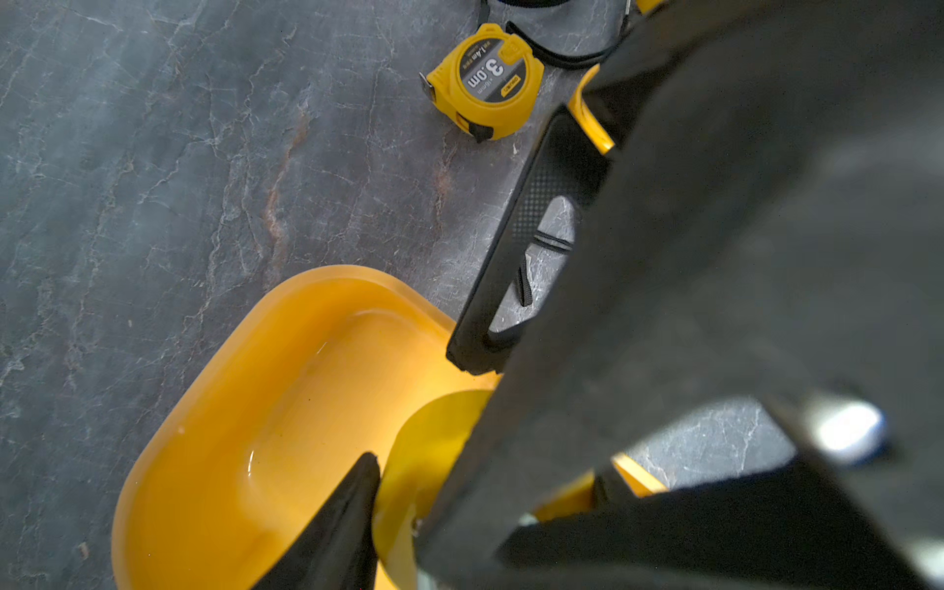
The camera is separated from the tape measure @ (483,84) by twenty centimetres.
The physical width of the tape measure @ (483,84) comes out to six centimetres.
